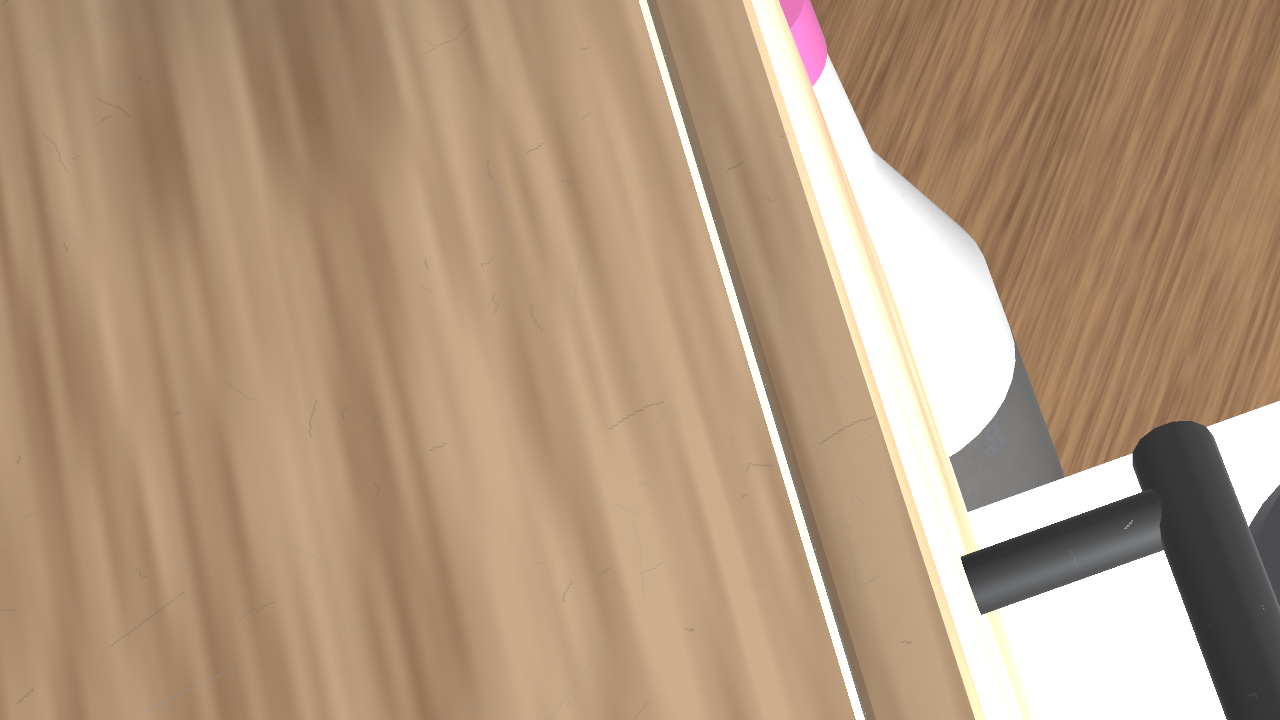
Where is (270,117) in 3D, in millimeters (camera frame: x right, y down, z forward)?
(-44, -29, 617)

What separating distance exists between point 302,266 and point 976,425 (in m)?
0.512

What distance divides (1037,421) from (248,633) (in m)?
0.575

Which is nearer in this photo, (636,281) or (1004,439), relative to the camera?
(636,281)

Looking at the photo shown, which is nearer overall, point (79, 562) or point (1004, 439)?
point (79, 562)

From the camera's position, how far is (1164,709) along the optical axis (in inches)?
33.89

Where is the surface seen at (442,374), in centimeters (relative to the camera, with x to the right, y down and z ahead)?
(-2.2, 0.2, 58.1)

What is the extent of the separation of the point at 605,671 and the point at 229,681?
4.3cm

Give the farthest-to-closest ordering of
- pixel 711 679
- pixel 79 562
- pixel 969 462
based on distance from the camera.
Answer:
1. pixel 969 462
2. pixel 79 562
3. pixel 711 679

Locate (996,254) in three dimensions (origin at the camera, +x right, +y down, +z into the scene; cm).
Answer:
(8.9, -2.6, 129.2)

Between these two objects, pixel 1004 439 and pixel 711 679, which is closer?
pixel 711 679

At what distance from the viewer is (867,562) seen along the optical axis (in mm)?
563

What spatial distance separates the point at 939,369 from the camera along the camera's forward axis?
3.550 feet

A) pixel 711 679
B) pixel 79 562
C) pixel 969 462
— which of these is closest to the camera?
pixel 711 679

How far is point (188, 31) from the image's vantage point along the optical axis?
632 mm

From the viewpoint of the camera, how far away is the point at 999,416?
1.104 metres

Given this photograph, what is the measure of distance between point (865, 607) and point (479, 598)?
0.042m

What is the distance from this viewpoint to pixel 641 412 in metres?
0.568

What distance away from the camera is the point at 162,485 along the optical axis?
1.911 ft

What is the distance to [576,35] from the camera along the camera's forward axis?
2.004 feet

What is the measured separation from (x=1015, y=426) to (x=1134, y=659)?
0.263 meters

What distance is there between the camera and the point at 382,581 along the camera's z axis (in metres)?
0.563

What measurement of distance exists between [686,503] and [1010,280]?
28.88 inches
